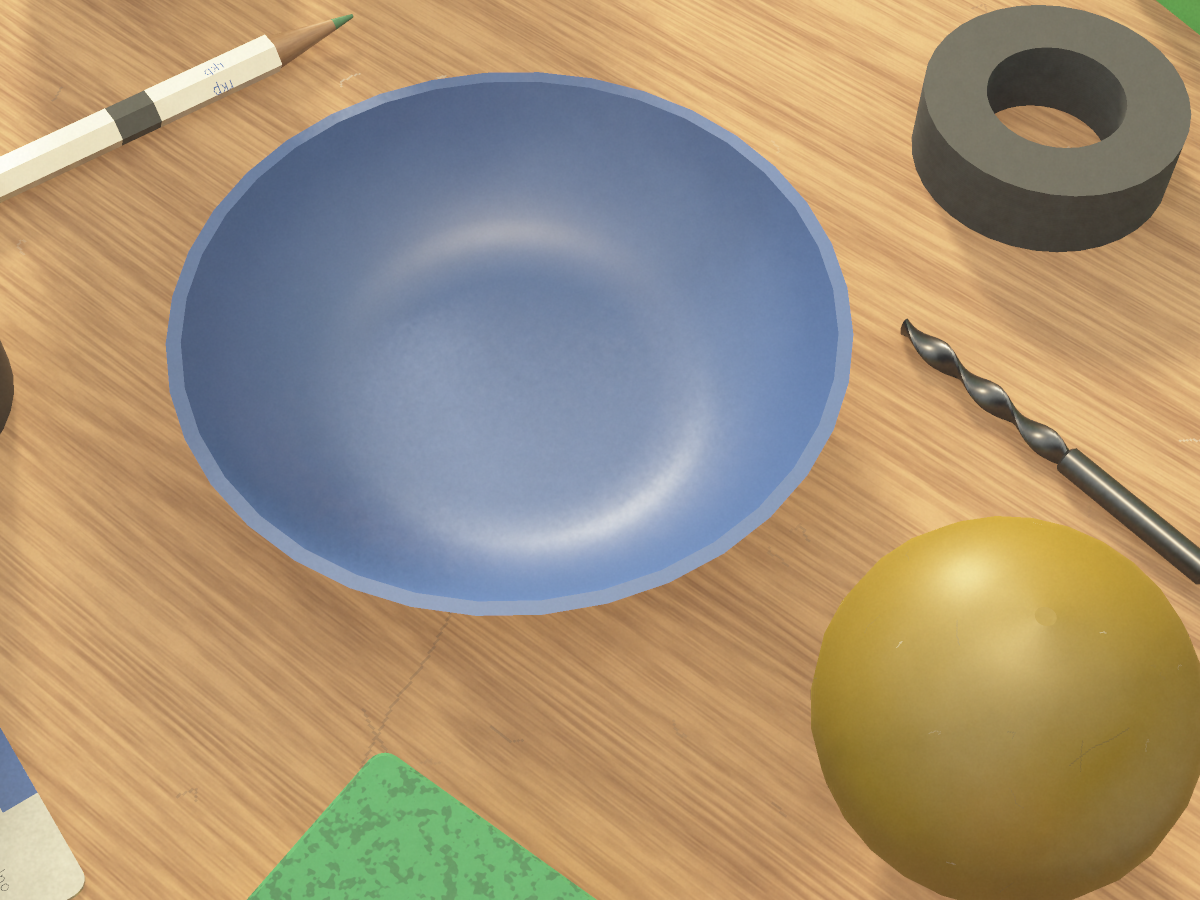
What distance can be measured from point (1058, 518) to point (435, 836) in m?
0.153

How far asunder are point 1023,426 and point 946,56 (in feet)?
0.317

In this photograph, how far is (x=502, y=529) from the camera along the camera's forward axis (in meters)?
0.367

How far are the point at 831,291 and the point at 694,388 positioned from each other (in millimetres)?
37

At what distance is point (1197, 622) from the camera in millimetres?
361

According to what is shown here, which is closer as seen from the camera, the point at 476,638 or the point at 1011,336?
the point at 476,638

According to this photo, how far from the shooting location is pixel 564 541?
1.194 feet

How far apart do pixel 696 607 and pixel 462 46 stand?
0.167 m

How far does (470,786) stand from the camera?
340mm

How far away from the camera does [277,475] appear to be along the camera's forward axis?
36.1cm

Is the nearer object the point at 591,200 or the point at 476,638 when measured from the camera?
the point at 476,638

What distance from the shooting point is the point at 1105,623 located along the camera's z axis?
0.286 meters

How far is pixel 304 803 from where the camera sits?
13.31 inches

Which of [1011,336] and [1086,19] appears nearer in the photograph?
[1011,336]

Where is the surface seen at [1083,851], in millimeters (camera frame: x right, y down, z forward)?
(76, 63, 286)

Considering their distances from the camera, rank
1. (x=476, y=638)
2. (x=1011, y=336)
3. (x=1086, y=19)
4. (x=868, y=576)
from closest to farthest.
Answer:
(x=868, y=576), (x=476, y=638), (x=1011, y=336), (x=1086, y=19)

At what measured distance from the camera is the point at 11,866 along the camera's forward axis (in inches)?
12.99

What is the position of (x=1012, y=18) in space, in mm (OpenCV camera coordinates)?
(98, -102, 430)

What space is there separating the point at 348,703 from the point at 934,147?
18.3 cm

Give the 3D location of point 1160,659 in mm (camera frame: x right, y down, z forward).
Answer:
(89, 33, 289)

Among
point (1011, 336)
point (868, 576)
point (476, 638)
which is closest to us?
point (868, 576)

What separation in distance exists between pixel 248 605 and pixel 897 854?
13.9cm

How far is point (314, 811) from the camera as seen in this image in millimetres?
337
